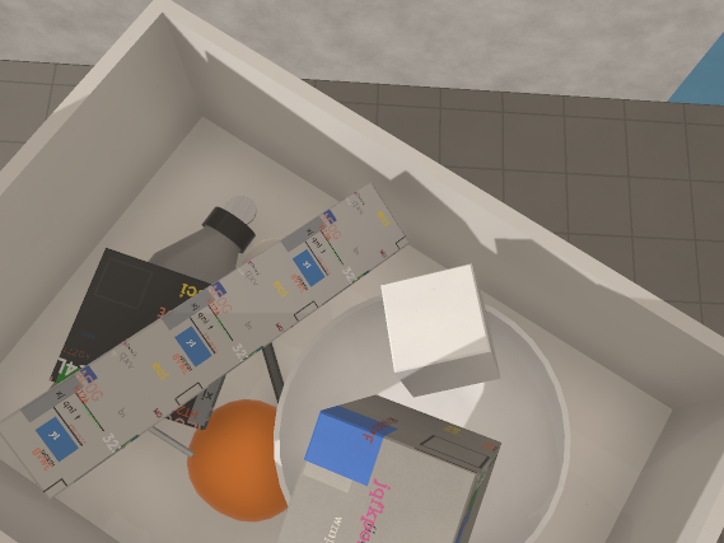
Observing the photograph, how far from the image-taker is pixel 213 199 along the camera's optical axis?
50.7 cm

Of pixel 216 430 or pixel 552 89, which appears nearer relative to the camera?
pixel 216 430

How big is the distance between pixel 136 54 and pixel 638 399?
359 mm

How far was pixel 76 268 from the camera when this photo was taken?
491mm

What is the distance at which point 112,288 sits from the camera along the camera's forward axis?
1.307 ft

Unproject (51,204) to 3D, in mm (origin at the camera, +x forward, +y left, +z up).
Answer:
(424, 167, 36)

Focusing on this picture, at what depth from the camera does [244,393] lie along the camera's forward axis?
0.472m

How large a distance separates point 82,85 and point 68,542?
0.227 metres

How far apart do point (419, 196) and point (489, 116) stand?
5.62 inches

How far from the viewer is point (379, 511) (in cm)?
29.0

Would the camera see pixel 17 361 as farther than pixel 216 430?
Yes

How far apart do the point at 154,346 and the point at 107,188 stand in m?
0.165

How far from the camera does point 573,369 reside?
0.479 meters

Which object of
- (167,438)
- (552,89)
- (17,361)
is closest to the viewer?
(167,438)

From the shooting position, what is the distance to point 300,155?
47.6cm

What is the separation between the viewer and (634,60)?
3.653 ft

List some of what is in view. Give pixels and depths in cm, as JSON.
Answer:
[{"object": "block", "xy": [439, 331], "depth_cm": 35.0}, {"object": "box", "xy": [197, 342], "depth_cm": 34.5}, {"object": "coin", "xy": [242, 209], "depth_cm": 50.3}]

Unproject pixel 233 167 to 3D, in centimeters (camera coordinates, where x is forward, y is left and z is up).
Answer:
(51.3, 8.5, 6.9)
